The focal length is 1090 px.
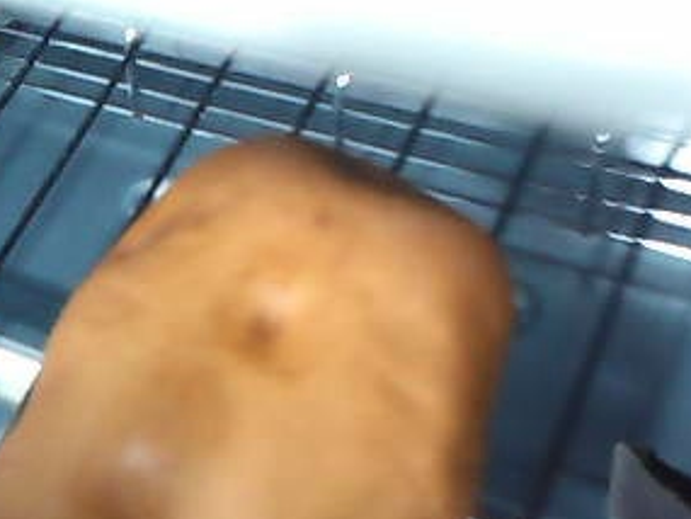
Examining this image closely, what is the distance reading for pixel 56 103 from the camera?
0.307m

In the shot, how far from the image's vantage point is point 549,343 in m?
0.271

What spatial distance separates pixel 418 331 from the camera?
0.124m

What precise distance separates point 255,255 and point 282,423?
2.1 cm

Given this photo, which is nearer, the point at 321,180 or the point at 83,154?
the point at 321,180

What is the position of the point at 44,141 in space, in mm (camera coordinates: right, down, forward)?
(-84, -33, 299)

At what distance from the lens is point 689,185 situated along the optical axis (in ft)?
0.940

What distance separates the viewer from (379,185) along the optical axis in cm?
13.7

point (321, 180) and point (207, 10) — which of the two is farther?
point (321, 180)

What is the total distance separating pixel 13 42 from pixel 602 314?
7.23 inches

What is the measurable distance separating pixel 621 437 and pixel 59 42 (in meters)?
0.188

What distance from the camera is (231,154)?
144 millimetres

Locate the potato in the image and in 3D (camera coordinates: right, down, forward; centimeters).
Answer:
[238, 459], at (-1.1, 2.1, 11.6)

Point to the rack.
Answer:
(122, 73)

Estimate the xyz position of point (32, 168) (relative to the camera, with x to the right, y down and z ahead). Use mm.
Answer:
(-86, -25, 294)

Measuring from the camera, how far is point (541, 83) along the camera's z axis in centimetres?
6.8

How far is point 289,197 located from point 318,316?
18 mm

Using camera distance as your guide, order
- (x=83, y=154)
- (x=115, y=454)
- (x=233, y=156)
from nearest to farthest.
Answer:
(x=115, y=454)
(x=233, y=156)
(x=83, y=154)

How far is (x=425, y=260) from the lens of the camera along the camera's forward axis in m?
0.128
